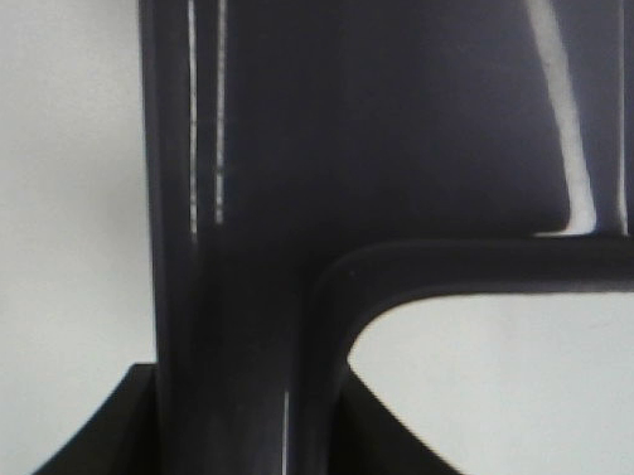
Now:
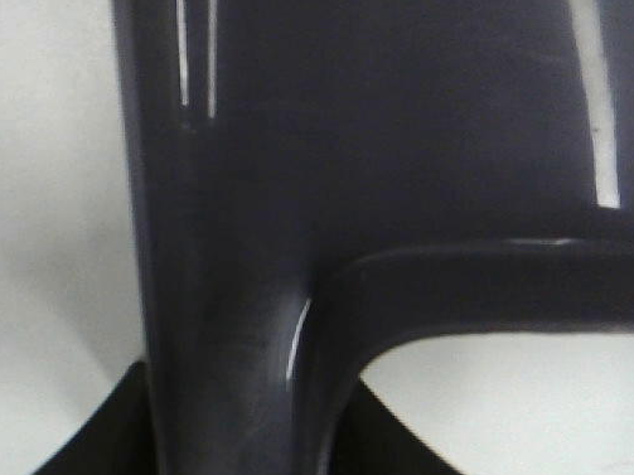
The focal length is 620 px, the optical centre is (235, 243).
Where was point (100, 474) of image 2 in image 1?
on the gripper
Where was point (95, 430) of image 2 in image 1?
on the gripper
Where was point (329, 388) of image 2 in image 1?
on the gripper
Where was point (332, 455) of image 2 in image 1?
on the gripper
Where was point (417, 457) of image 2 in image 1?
on the gripper
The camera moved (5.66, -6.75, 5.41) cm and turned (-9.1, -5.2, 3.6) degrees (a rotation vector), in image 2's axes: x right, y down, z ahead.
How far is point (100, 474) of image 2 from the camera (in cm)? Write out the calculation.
Match in image 1: it moves with the camera, so can't triangulate
Depth ≈ 7.9 cm
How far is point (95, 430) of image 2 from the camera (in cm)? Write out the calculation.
Match in image 1: it moves with the camera, so can't triangulate
Depth ≈ 9.1 cm
